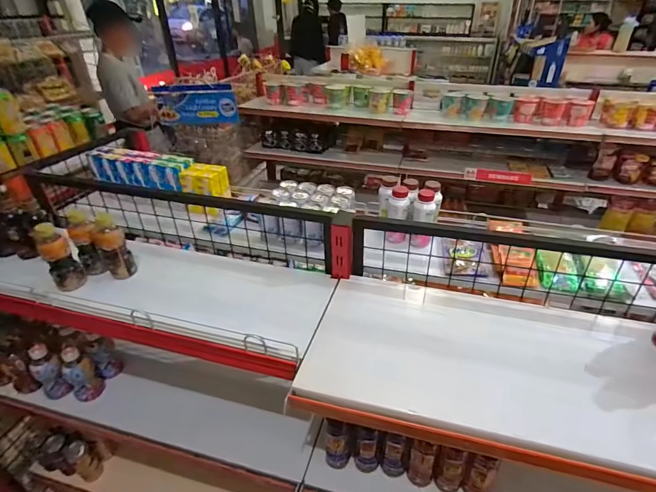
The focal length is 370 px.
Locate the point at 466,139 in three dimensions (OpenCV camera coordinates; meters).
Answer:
(0.742, -0.568, 1.942)

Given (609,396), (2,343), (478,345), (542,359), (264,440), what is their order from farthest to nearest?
(264,440) > (2,343) > (478,345) > (542,359) > (609,396)

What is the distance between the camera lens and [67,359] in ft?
2.885

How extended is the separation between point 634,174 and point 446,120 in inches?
35.14

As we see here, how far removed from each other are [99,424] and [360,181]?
5.616ft

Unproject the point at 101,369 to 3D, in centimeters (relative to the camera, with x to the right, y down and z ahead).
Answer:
(-55.3, 30.4, 95.7)

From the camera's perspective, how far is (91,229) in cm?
82.9

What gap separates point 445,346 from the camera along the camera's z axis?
759 millimetres

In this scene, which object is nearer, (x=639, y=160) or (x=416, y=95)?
(x=639, y=160)

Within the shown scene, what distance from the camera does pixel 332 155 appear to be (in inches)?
84.91

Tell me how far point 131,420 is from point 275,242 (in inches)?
24.87

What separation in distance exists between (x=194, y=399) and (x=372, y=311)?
2.206 feet

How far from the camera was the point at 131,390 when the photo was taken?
1030 millimetres

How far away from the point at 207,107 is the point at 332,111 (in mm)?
622

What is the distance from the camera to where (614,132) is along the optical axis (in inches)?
62.19

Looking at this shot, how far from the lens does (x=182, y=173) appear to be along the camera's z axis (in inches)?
41.74

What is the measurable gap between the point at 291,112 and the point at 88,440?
1627 millimetres

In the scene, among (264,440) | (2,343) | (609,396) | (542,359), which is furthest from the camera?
(264,440)

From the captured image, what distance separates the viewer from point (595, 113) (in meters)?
1.675

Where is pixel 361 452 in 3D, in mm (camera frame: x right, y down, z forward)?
(69, 413, 744)

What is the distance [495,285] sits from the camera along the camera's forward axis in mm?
803

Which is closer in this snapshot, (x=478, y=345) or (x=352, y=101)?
(x=478, y=345)

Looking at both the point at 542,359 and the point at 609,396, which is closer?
the point at 609,396
